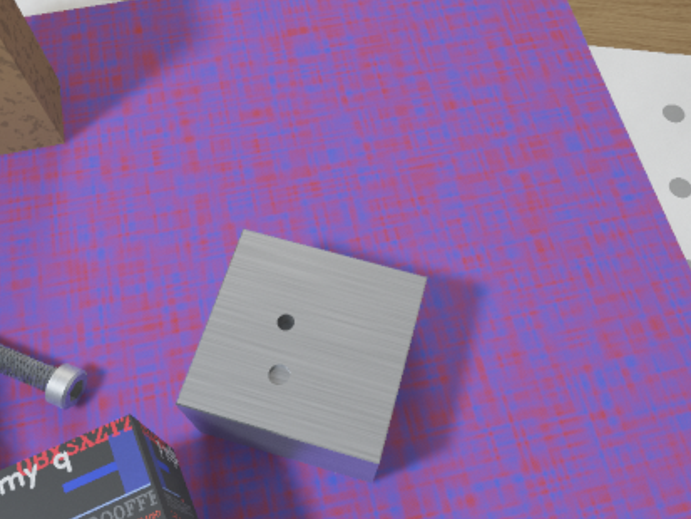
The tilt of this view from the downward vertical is 25°.
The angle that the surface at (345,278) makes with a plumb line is 90°.
